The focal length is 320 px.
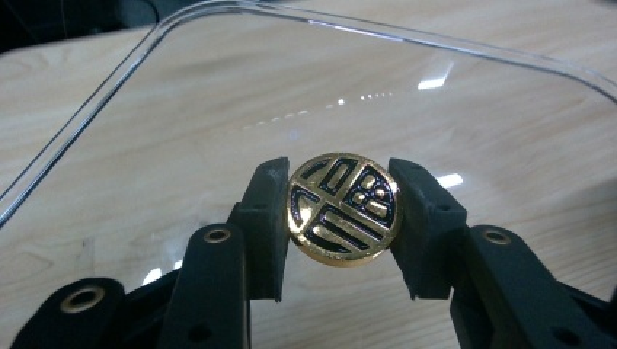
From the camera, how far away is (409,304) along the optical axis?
15.0 cm

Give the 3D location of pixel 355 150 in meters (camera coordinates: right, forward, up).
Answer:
(0.030, 0.199, 0.015)

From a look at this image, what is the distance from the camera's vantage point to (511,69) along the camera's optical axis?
0.794 feet

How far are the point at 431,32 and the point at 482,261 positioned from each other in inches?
10.11

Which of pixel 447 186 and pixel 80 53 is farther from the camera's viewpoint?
pixel 80 53

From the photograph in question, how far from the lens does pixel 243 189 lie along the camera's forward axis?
0.604 feet

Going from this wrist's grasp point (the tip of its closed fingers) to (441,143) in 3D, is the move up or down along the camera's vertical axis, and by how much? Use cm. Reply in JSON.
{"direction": "up", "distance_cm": 2.8}

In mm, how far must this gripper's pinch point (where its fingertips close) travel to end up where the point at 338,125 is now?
106

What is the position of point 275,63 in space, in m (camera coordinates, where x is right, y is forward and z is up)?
(-0.026, 0.246, 0.087)

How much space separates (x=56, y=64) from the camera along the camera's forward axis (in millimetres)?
246

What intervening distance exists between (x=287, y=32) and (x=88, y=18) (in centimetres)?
126.7

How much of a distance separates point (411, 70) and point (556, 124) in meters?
0.104

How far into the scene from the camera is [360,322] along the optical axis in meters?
0.146

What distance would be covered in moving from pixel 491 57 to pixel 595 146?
0.098 meters

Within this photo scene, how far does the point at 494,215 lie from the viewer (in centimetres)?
17.5

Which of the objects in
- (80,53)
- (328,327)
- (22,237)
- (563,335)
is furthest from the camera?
(80,53)

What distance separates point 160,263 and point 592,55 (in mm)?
345

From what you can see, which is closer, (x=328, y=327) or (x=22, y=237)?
(x=328, y=327)

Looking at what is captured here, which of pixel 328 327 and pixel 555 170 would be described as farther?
pixel 555 170

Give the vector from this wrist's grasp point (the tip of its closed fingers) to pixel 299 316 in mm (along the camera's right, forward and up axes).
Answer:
(-14, 34, -59)

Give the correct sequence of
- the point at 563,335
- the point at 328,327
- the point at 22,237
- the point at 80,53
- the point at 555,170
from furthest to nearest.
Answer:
1. the point at 80,53
2. the point at 555,170
3. the point at 22,237
4. the point at 328,327
5. the point at 563,335

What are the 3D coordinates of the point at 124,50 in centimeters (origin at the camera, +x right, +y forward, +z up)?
(-15.0, 25.6, 10.2)

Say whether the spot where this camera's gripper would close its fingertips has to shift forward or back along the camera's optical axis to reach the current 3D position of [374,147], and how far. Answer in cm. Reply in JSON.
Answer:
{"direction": "forward", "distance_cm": 8.7}

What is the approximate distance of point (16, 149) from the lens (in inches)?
7.96

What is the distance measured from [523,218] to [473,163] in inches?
1.62

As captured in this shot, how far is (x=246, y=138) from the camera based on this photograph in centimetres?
20.5

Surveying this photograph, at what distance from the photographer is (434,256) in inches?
2.94
